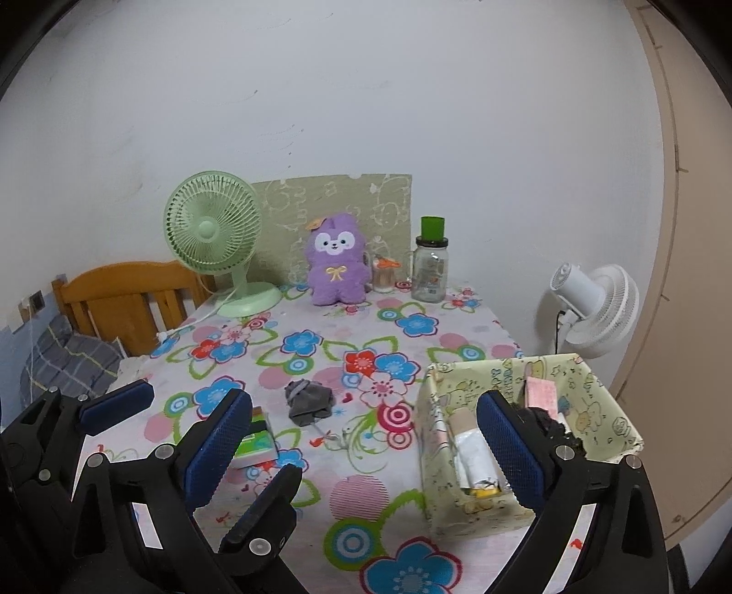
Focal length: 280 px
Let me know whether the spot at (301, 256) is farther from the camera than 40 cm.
Yes
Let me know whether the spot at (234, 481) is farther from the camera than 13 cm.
Yes
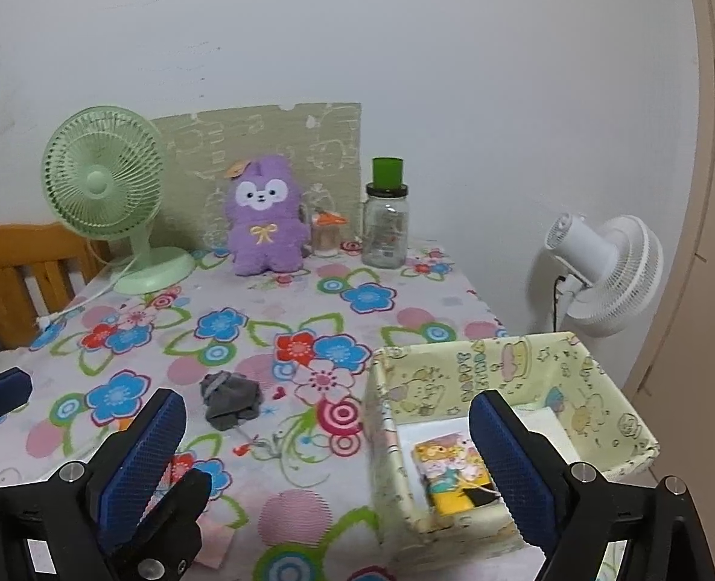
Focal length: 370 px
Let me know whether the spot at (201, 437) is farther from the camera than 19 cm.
Yes
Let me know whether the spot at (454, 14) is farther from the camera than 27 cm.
Yes
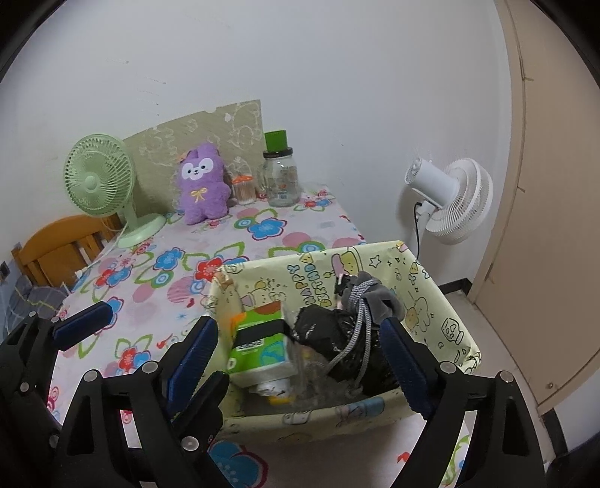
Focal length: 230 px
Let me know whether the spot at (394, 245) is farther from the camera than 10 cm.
Yes
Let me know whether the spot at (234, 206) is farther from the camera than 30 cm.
Yes
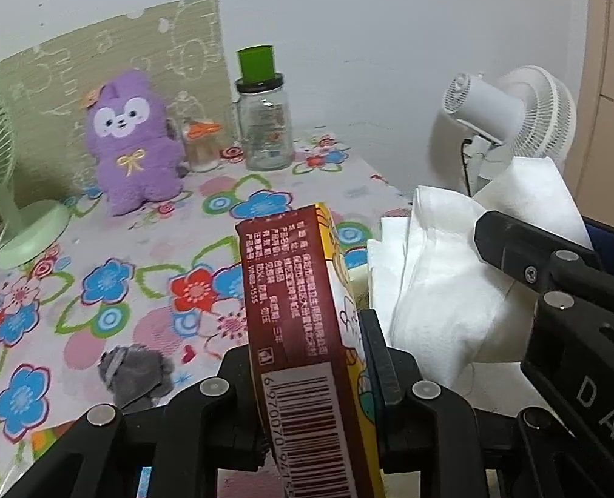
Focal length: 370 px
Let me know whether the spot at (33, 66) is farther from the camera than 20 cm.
Yes
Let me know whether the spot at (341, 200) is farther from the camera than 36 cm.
Yes
